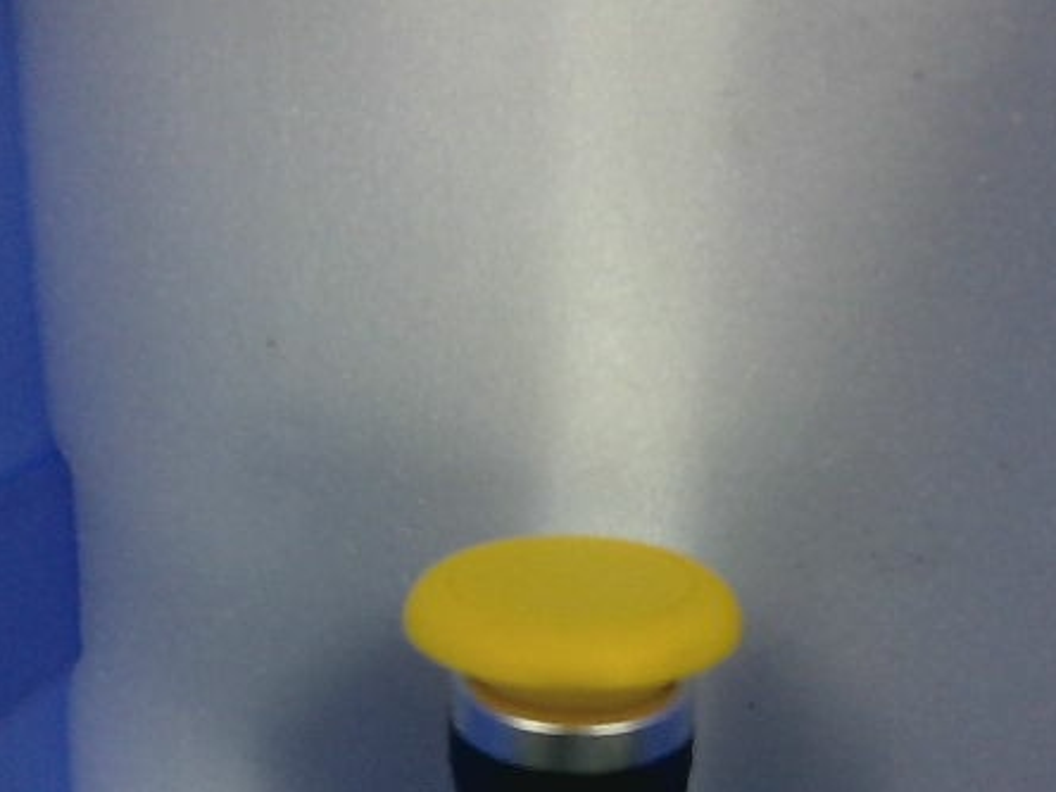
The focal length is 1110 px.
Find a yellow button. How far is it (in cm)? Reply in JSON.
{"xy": [567, 624], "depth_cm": 13.2}
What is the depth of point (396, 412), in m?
0.19
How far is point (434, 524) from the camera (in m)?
0.19
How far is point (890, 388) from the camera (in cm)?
17.7
